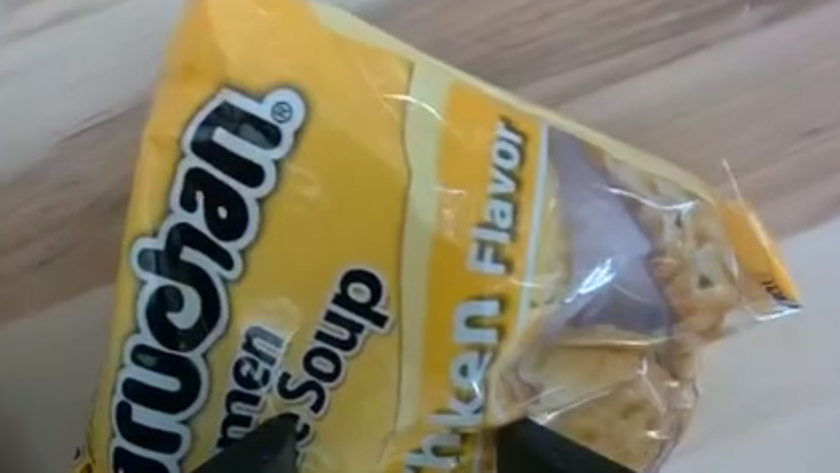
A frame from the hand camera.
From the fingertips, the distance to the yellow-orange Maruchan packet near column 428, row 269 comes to 3.1 cm.
